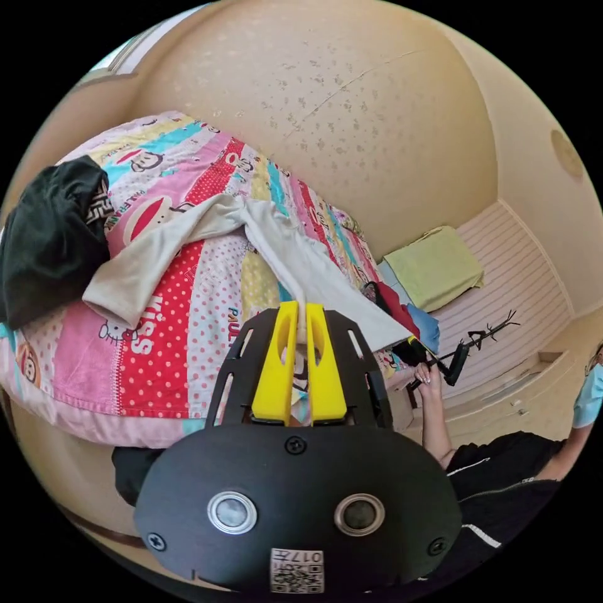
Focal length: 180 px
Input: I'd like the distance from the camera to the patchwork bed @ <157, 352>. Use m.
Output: 0.223 m
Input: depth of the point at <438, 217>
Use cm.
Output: 187.1 cm
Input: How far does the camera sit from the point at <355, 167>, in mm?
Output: 1289 mm
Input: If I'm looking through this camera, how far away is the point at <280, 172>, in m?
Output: 1.129 m
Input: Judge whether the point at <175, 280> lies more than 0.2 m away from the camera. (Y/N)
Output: Y
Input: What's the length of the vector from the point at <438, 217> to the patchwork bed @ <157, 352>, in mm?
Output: 3012 mm
